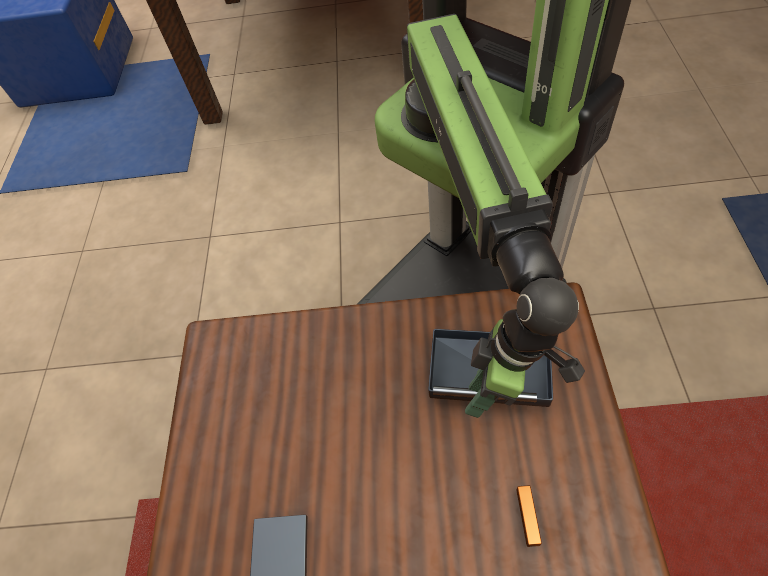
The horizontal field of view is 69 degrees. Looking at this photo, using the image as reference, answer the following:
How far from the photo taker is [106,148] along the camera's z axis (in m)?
2.694

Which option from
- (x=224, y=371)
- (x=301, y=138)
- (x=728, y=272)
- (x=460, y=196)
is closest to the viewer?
(x=460, y=196)

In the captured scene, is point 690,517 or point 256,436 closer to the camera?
point 256,436

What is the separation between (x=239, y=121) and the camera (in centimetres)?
272.0

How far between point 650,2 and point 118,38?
284.9 centimetres

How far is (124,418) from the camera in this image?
191.0cm

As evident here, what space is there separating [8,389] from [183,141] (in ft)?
4.309

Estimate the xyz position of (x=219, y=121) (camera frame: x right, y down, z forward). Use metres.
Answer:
(-0.803, -0.813, 2.714)

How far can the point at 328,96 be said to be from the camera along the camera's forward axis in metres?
2.757

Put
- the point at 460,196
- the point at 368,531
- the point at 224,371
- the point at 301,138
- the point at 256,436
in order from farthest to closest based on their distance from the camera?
1. the point at 301,138
2. the point at 224,371
3. the point at 256,436
4. the point at 368,531
5. the point at 460,196

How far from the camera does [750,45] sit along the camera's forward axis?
2647 millimetres

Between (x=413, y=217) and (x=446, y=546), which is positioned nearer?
(x=446, y=546)

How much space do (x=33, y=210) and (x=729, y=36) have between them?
11.105ft

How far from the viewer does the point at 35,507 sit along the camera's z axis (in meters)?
1.771

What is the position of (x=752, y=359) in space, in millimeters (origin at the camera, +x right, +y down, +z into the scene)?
(1193, 232, 1800)

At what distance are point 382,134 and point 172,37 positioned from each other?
1.708 m

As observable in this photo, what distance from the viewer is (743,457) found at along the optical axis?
163.0 cm

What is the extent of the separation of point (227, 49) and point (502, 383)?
2918mm

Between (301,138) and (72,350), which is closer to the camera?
(72,350)

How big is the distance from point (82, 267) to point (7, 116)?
1.270 metres

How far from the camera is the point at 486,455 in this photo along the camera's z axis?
969mm

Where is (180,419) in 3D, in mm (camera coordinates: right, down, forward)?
(-389, 252, 1064)

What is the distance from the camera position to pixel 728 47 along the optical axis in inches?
104.54
